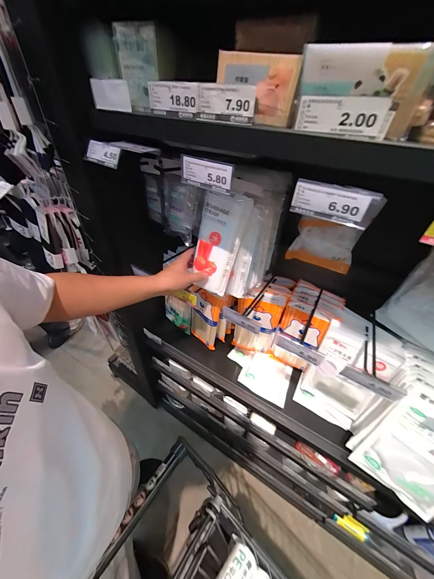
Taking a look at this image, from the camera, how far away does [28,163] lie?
0.439 meters

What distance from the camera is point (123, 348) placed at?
129.0 centimetres

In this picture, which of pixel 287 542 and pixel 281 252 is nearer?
pixel 281 252

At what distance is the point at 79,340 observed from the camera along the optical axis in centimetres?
165.8

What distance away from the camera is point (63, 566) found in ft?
0.790

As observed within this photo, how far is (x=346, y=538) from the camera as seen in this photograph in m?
0.903

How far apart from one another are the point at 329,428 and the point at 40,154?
3.291 feet

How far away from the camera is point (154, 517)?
3.305 ft

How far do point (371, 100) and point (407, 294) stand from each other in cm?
46.8

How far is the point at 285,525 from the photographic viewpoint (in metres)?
1.011

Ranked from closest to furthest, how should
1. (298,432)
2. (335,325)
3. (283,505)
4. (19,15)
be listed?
(19,15), (335,325), (298,432), (283,505)

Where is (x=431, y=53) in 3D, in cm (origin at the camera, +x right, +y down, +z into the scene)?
(19.1, -21.1, 19.2)

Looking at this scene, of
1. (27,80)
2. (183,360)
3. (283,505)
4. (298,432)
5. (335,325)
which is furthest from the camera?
(283,505)

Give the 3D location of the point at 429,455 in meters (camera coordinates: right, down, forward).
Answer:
(0.428, 0.334, 0.435)

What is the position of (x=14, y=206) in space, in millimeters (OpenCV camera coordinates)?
(-621, -255, 662)

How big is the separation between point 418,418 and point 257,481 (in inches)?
38.97

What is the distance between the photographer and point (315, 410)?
26.53 inches

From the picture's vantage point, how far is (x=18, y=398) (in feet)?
0.696

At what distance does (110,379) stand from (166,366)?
2.393 ft

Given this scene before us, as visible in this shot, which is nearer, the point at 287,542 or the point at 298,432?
the point at 298,432

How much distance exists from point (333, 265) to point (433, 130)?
1.353 feet

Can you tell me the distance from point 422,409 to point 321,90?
0.588 m

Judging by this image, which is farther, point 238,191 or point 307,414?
point 307,414
